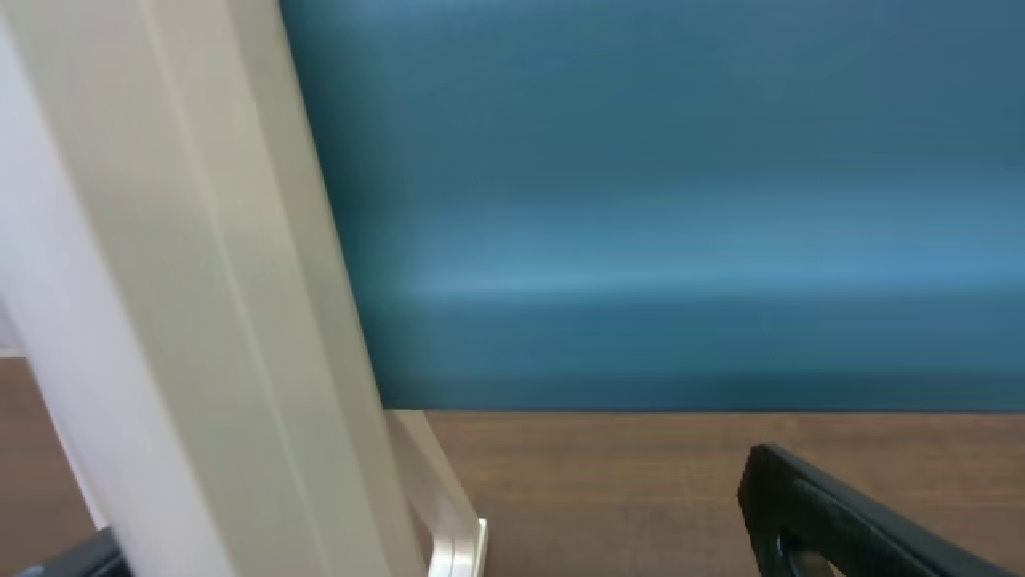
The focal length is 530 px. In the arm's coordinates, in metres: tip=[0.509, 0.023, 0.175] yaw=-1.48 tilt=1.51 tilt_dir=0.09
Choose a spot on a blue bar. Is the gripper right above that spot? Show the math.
Blue bar: pixel (673, 191)
Spot straight below the gripper: (511, 452)
Error right in the picture ~ 0.028 m
Error up in the picture ~ -0.004 m
Picture right, in the arm's axes = (cos(yaw), sin(yaw)) = (cos(-1.48), sin(-1.48)) = (0.091, -0.996)
Picture up, in the arm's axes = (-sin(yaw), cos(yaw)) = (0.996, 0.091)
Move = error right * picture right + error up * picture up = 0.028 * (0.091, -0.996) + (-0.004) * (0.996, 0.091) = (-0.001, -0.028) m
New position = tip + move = (0.509, 0.023) + (-0.001, -0.028) = (0.508, -0.005) m
Distance to move = sqrt((-0.001)**2 + (-0.028)**2) = 0.028 m
Lined up (within 0.02 m)? 0.028 >= 0.02, so no
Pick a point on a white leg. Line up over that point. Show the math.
White leg: pixel (210, 321)
Spot straight below the gripper: (511, 452)
Error right in the picture ~ -0.023 m
Error up in the picture ~ -0.027 m (measured parallel to the ground, though from here the point appears above the landing spot)
Picture right, in the arm's axes = (cos(yaw), sin(yaw)) = (cos(-1.48), sin(-1.48)) = (0.091, -0.996)
Picture up, in the arm's axes = (-sin(yaw), cos(yaw)) = (0.996, 0.091)
Move = error right * picture right + error up * picture up = -0.023 * (0.091, -0.996) + (-0.027) * (0.996, 0.091) = (-0.029, 0.020) m
New position = tip + move = (0.509, 0.023) + (-0.029, 0.020) = (0.480, 0.043) m
Distance to move = sqrt((-0.029)**2 + 0.020**2) = 0.035 m
Already lined up (within 0.02 m)? 0.035 >= 0.02, so no
